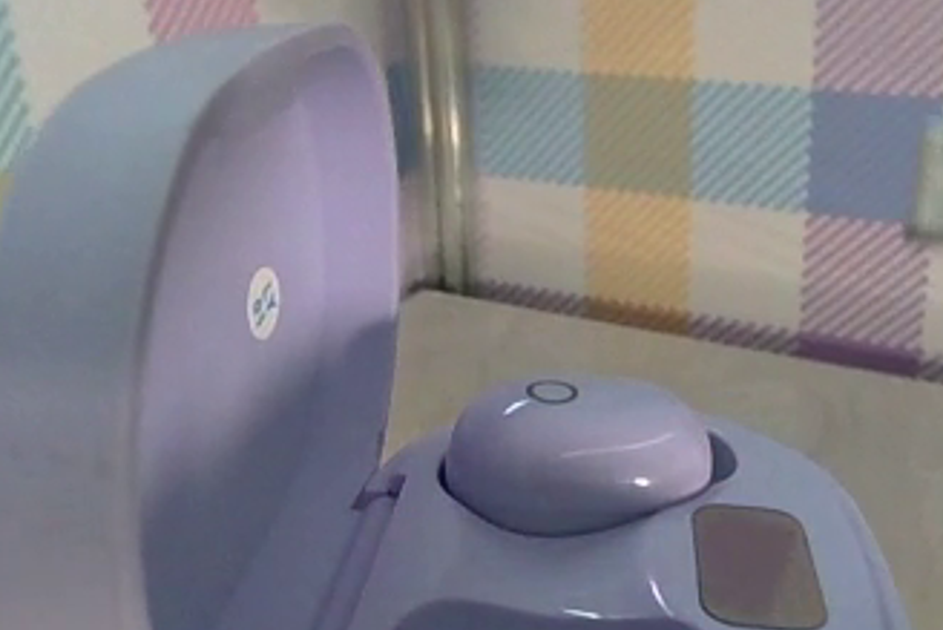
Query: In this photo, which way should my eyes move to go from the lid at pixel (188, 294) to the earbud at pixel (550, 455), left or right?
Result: Right.
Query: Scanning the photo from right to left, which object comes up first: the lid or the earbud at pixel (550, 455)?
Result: The earbud.
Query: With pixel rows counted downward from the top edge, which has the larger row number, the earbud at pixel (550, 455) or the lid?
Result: The earbud.
